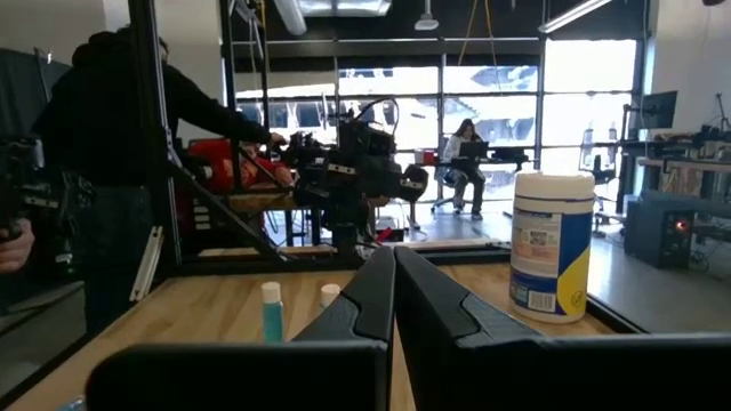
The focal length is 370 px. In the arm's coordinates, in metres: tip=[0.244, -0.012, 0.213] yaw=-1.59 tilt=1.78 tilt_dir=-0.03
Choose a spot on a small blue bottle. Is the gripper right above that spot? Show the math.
Small blue bottle: at (270, 287)
Spot straight below the gripper: below the picture
Gap right in the picture ≈ -0.137 m
Gap up in the picture ≈ 0.341 m
Picture right, in the arm's axes = (cos(yaw), sin(yaw)) = (cos(-1.59), sin(-1.59)) = (-0.019, -1.000)
Picture up, in the arm's axes = (-sin(yaw), cos(yaw)) = (1.000, -0.019)
Move = gap right * picture right + gap up * picture up = -0.137 * (-0.019, -1.000) + 0.341 * (1.000, -0.019) = (0.344, 0.131) m
Goal = tip + move = (0.244, -0.012) + (0.344, 0.131) = (0.588, 0.119) m
Distance to move = sqrt(0.344^2 + 0.131^2) = 0.368 m
Lined up (within 0.02 m)? 0.368 >= 0.02, so no
